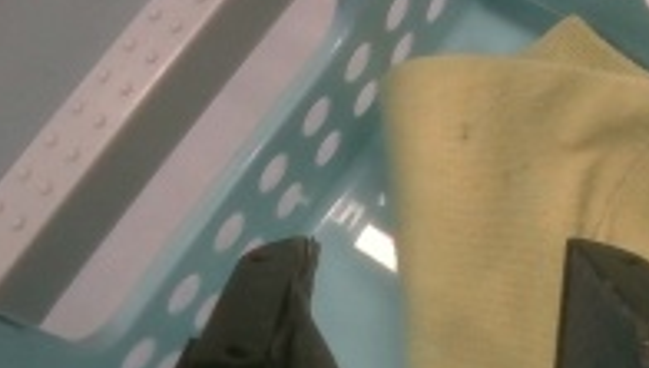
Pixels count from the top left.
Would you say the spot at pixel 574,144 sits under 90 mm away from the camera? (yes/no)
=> no
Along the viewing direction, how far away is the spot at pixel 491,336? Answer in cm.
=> 14.1 cm, roughly.
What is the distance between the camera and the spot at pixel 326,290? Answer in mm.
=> 175 mm or so.
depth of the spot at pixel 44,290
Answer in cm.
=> I'd estimate 10.6 cm.
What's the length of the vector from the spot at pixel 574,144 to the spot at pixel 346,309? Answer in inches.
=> Looks like 2.6 in.
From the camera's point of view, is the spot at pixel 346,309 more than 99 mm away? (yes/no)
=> yes
